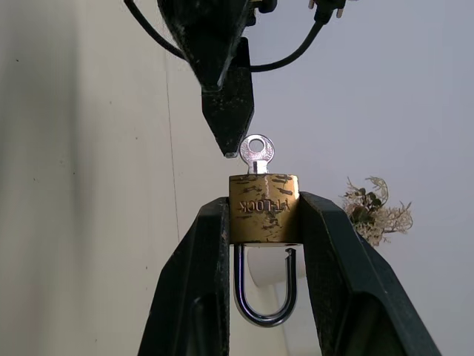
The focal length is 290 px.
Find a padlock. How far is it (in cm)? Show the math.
Pixel: (264, 199)
Endpoints: (229, 191), (297, 189)
Apparent span = sqrt((297 - 229)**2 + (191 - 189)**2) = 68 px
Real span ~ 2.3 cm
Depth = focal length * real span / apparent span = 290 * 2.3 / 68 = 9.8 cm
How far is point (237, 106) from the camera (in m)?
0.122
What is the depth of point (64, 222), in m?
0.205
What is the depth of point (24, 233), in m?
0.174
